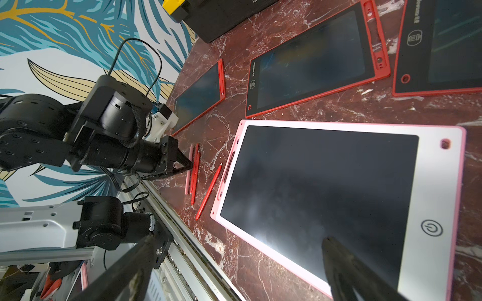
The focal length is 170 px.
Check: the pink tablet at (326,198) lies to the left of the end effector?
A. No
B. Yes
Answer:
A.
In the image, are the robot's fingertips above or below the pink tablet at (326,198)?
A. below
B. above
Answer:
A.
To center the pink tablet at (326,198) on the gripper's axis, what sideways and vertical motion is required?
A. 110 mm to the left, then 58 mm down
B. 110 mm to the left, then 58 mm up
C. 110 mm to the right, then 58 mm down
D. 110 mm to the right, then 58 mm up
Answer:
C.
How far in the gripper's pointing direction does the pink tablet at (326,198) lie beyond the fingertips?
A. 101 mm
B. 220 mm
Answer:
A.
